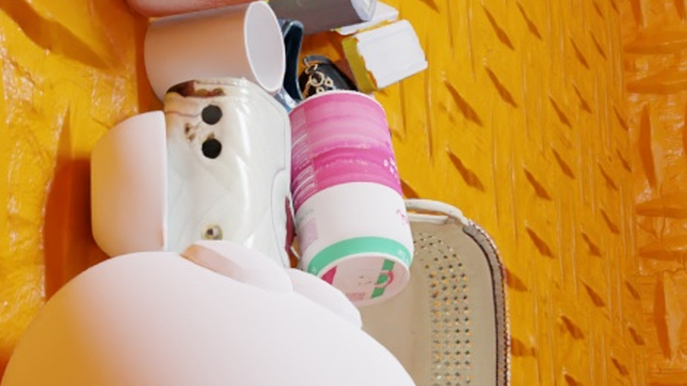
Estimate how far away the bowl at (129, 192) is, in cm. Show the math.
Opposite edges: (130, 116), (129, 253)
Real size ~ 9.6 cm
Apparent size = sqrt((130 - 129)**2 + (253 - 116)**2) = 137 px
Focal length ~ 1340 px
Depth = focal length * real size / apparent size = 1340 * 9.6 / 137 = 93.9 cm
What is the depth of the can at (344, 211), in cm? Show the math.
Opposite edges: (334, 90), (367, 305)
Real size ~ 17.5 cm
Apparent size = sqrt((367 - 334)**2 + (305 - 90)**2) = 218 px
Depth = focal length * real size / apparent size = 1340 * 17.5 / 218 = 107.6 cm
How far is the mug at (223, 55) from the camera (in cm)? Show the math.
Opposite edges: (143, 55), (284, 46)
Real size ~ 11.5 cm
Apparent size = sqrt((284 - 143)**2 + (55 - 46)**2) = 141 px
Depth = focal length * real size / apparent size = 1340 * 11.5 / 141 = 109.3 cm
